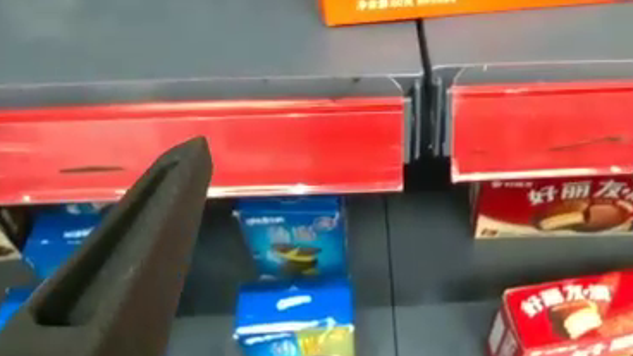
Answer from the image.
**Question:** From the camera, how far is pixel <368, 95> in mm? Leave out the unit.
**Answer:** 224

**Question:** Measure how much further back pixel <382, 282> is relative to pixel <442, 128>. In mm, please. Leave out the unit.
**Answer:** 380

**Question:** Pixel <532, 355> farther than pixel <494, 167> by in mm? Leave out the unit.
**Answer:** 221

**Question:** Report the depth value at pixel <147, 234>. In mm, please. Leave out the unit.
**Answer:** 98

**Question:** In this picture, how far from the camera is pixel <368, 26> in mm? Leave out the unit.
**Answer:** 241

